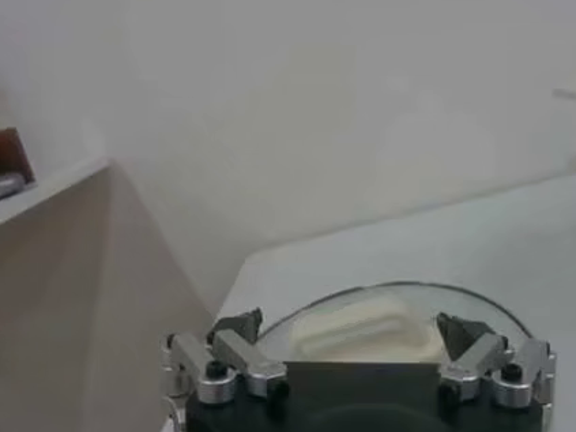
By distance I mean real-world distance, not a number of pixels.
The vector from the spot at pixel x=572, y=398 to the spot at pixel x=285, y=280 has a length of 0.344 m.
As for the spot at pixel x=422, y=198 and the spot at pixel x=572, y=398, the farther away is the spot at pixel x=422, y=198.
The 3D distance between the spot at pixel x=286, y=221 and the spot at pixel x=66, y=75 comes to 0.366 m.
